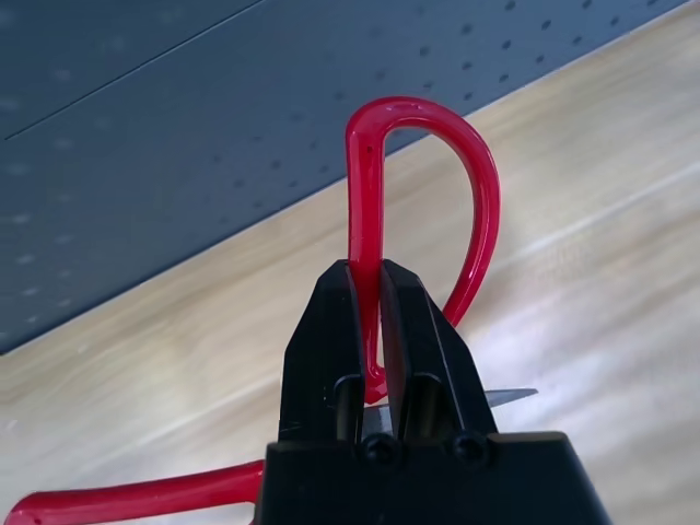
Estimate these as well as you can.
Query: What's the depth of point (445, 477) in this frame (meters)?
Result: It's roughly 0.061 meters from the lens.
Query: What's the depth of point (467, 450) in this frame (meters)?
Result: It's roughly 0.067 meters from the lens.
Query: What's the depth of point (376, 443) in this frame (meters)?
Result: It's roughly 0.066 meters from the lens.
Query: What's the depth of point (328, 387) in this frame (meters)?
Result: It's roughly 0.083 meters from the lens.
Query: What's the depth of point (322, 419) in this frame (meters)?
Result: It's roughly 0.077 meters from the lens.
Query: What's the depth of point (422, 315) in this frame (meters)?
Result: It's roughly 0.104 meters from the lens.
